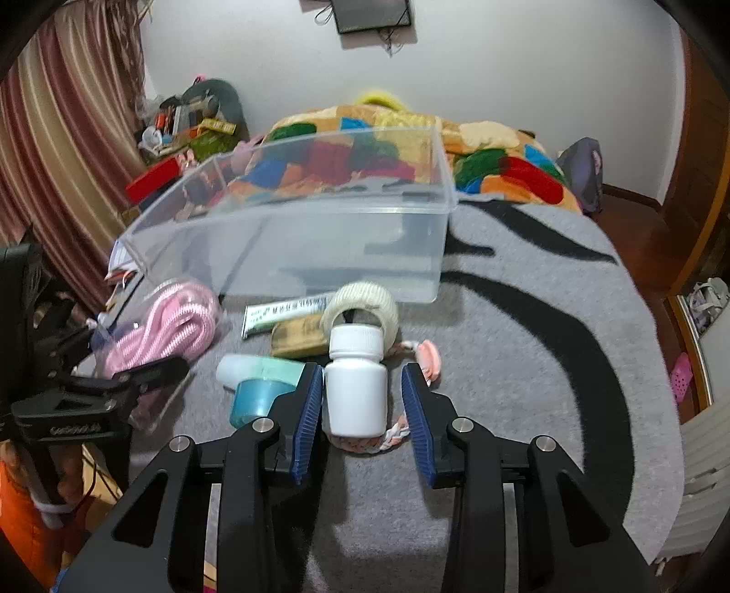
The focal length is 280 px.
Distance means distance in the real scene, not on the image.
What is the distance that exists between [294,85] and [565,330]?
1.825 m

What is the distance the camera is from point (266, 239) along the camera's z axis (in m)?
0.157

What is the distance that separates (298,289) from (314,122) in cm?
68.2

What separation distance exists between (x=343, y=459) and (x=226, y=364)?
0.284 ft

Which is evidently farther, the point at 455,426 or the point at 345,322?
the point at 345,322

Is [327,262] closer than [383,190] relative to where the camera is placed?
Yes

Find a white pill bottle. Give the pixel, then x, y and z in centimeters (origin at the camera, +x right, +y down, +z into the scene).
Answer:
[356, 383], at (-0.1, 3.4, 11.4)

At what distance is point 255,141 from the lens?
2.903ft

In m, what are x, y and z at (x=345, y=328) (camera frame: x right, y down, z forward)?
(-0.006, 0.011, 0.127)

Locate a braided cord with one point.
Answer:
[397, 433]

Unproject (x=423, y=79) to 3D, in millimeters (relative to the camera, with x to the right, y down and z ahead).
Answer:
(362, -1234, 1162)

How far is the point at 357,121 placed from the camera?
2.272 feet

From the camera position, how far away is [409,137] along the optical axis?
0.745ft

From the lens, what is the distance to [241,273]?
0.612 feet

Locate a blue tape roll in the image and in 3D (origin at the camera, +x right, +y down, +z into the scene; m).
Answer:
[256,397], at (-0.043, 0.040, 0.109)

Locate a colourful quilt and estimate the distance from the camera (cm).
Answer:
[502,160], 53.9 cm

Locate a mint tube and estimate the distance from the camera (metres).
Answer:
(256, 365), 0.147 metres

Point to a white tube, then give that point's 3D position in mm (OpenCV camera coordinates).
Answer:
(288, 310), at (-44, 5, 174)

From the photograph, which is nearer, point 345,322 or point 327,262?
point 345,322

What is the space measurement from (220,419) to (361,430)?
0.293ft

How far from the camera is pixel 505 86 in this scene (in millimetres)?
1047

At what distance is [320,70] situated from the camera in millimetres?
1204

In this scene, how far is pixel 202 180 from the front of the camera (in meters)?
0.259
